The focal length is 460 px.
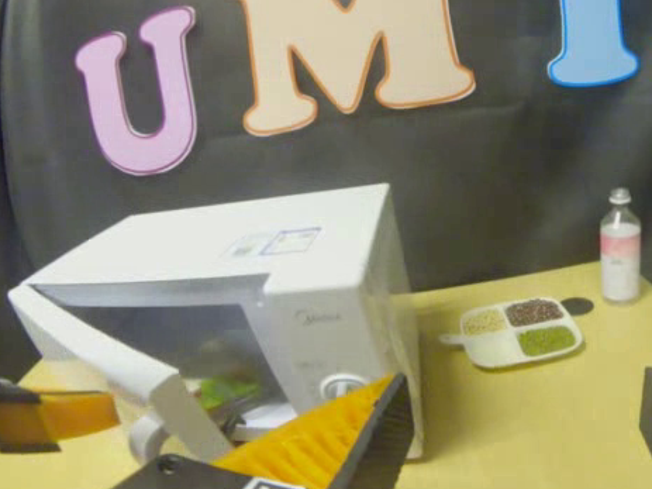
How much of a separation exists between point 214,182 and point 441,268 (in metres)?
0.420

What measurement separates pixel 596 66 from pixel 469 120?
225mm

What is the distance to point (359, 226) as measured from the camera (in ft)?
1.422

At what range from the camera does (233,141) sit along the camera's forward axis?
28.38 inches

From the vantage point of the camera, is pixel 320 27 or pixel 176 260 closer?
pixel 176 260

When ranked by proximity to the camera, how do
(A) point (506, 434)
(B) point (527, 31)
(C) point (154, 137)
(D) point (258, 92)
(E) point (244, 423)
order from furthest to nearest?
1. (C) point (154, 137)
2. (D) point (258, 92)
3. (B) point (527, 31)
4. (E) point (244, 423)
5. (A) point (506, 434)

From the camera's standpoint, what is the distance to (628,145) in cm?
59.3

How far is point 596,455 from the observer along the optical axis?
0.343 meters

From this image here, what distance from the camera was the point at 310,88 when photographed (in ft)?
2.141

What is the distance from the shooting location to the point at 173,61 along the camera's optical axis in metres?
0.683

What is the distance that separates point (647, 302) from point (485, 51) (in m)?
0.496

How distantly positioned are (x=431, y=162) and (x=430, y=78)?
0.482 feet

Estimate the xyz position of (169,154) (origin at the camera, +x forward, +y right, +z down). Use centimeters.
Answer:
(75.9, -29.0, -16.1)

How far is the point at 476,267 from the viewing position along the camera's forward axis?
0.736 meters

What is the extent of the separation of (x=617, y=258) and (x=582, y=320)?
0.114 meters

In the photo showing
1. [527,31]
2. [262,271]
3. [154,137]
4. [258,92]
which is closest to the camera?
[262,271]

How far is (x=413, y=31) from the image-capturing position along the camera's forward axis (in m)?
0.586

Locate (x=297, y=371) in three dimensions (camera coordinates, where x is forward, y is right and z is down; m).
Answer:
(0.366, -0.031, 0.116)

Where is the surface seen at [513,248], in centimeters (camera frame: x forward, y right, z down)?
(71.3, 31.0, 1.1)

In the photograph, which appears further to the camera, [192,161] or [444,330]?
[192,161]

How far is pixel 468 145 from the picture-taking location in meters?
0.652

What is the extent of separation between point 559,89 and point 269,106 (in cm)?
45.2

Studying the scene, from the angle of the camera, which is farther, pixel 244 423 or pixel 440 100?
pixel 440 100
